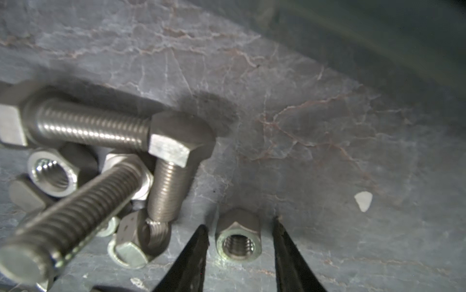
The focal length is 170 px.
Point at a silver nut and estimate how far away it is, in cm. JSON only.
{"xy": [238, 244], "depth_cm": 9.7}
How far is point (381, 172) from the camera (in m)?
0.082
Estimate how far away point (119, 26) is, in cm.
6.8
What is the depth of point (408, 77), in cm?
6.6
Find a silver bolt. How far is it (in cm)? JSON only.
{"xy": [46, 242], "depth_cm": 4.6}
